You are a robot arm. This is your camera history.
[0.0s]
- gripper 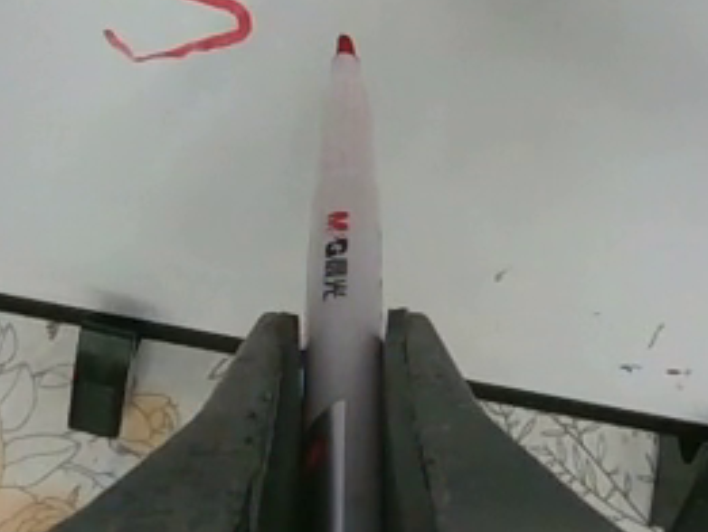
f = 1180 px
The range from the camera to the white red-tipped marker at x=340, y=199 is 16.5 centimetres.
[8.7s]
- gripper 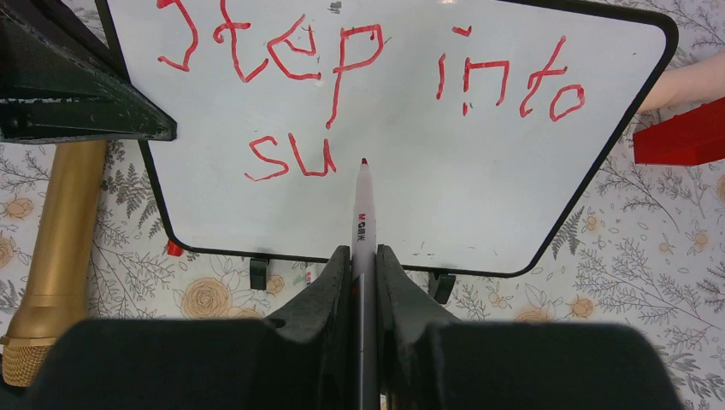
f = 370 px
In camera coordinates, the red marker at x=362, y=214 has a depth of 16.2 centimetres.
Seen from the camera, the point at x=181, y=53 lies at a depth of 19.6 centimetres.
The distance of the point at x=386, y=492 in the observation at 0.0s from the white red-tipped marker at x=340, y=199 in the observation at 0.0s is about 6.1 centimetres.
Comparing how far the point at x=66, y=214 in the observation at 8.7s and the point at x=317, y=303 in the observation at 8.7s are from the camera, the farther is the point at x=66, y=214 in the observation at 8.7s.
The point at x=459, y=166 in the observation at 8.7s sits 24.5 centimetres from the camera.
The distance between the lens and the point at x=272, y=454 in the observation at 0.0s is 10.0 centimetres.
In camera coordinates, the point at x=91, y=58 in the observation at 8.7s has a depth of 19.0 centimetres.
